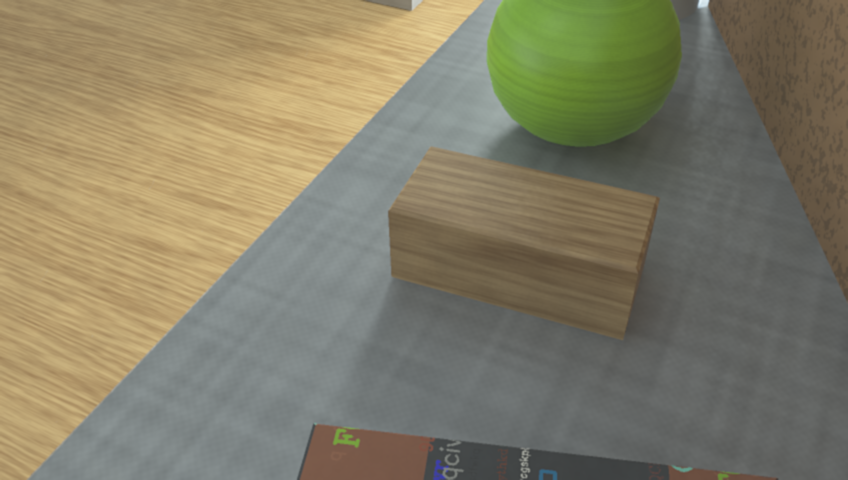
**So how far away from us is the point at [772, 66] in this picture? (Unit: cm)**
27.9

**How far does the point at [171, 282] sit from the point at [387, 194]? (Unit: cm)**
107.4

**Length of the straight line joining the block at [522, 239] and the point at [507, 89]? (Unit: cm)**
7.1

**Give me the depth of the block at [522, 239]. (Unit: cm)**
20.5

**For this image, determine the depth of the point at [726, 45]. (Unit: cm)**
32.8

**Looking at this photo, is the point at [507, 89] or the point at [171, 282] farther from where the picture was taken?**
point at [171, 282]

**camera to the point at [387, 194] distance pls
(Unit: cm)**
26.0

**How far into the scene is the point at [573, 374], counting from the camera? (Unit: cm)**
20.6

